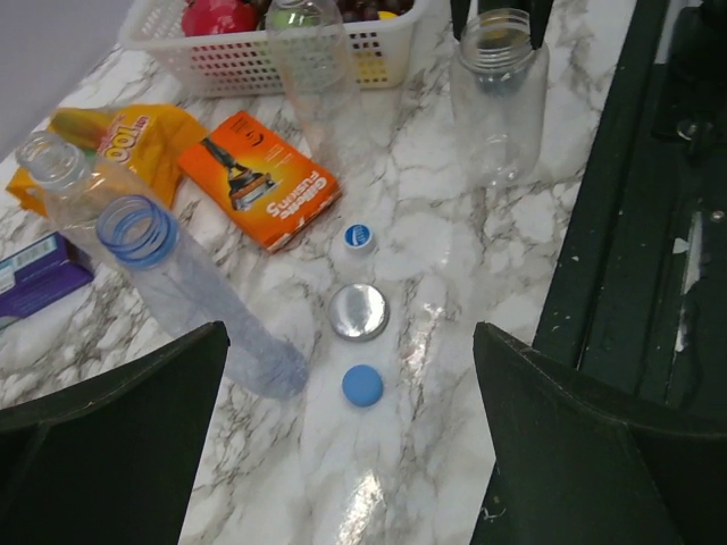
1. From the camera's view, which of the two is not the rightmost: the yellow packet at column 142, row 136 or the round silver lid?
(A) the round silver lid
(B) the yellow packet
(B) the yellow packet
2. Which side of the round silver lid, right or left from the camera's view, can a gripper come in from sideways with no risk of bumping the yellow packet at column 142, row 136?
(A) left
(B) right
(B) right
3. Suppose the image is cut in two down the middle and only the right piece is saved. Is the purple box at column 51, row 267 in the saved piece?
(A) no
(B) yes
(A) no
